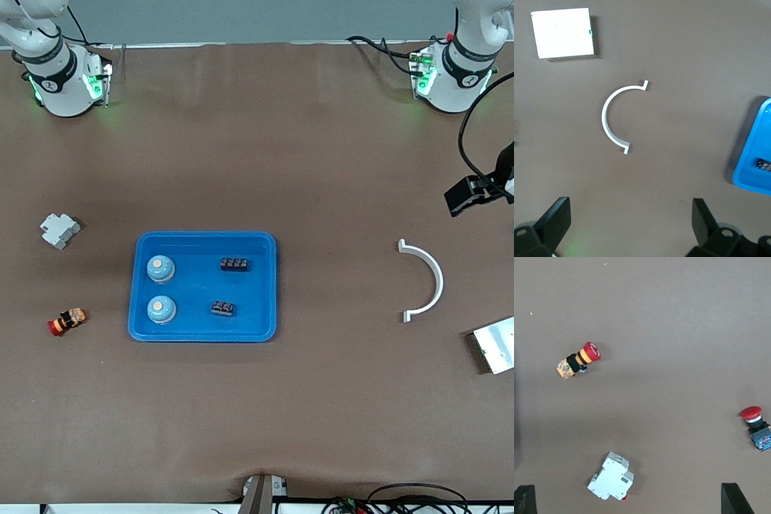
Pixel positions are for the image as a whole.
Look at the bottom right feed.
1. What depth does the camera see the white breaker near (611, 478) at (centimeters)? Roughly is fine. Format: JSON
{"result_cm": 58}
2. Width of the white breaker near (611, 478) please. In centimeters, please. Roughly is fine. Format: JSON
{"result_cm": 6}
